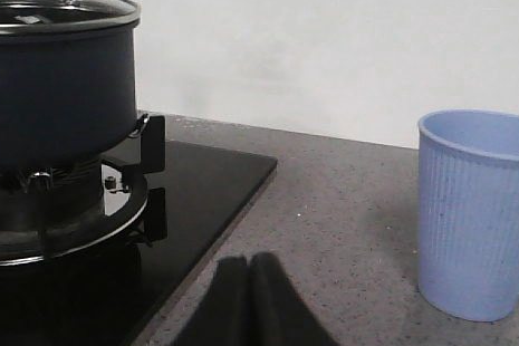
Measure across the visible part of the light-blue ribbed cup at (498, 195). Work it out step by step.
Physical size ≈ 12.1 cm
Edges: (498, 113), (498, 318)
Size in pixels = 318 - 113 = 205 px
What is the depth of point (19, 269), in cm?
33.6
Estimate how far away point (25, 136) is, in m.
0.322
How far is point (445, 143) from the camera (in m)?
0.284
